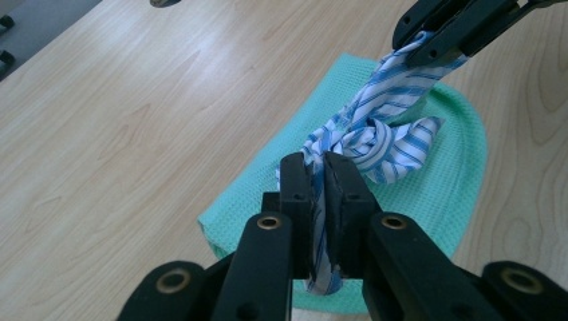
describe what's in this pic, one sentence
Two black grippers hold a twisted, knotted blue and white striped cloth over a teal cloth lying on a light wood-grain surface.

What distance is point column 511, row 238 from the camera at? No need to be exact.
I'd estimate 155 mm.

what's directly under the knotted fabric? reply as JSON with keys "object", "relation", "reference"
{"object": "folded cloth", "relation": "under", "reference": "knotted fabric"}

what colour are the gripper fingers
black

